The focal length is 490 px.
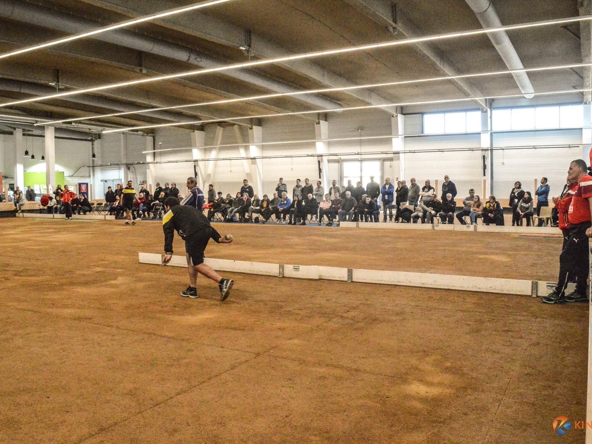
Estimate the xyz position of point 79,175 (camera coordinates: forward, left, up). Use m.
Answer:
(32.03, 14.50, 3.13)

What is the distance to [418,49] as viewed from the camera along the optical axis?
40.3ft

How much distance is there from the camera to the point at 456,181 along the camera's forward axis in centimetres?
2038

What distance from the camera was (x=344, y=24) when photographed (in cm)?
1160

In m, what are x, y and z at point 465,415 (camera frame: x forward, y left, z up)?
(2.58, -0.89, -1.02)

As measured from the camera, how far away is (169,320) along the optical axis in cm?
452

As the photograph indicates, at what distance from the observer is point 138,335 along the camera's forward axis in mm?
4041

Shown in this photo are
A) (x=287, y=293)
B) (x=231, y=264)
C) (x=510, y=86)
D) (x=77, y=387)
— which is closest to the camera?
(x=77, y=387)

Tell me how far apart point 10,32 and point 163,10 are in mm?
4966

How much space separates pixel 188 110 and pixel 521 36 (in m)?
12.8

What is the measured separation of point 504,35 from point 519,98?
29.5 feet

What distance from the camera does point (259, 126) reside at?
955 inches

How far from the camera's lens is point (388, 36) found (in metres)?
12.6

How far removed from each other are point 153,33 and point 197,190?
5444 millimetres

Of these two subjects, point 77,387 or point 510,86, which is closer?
point 77,387

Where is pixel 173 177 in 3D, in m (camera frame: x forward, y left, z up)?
(27.78, 7.08, 2.59)

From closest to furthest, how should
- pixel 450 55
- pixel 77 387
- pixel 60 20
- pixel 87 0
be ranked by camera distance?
pixel 77 387, pixel 87 0, pixel 60 20, pixel 450 55

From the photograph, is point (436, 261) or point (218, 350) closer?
point (218, 350)

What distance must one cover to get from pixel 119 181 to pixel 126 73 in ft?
53.3

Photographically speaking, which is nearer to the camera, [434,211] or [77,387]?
[77,387]

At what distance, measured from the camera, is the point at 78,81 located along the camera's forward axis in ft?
51.5

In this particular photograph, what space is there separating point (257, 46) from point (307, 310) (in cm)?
912

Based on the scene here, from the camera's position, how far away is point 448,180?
1462 cm
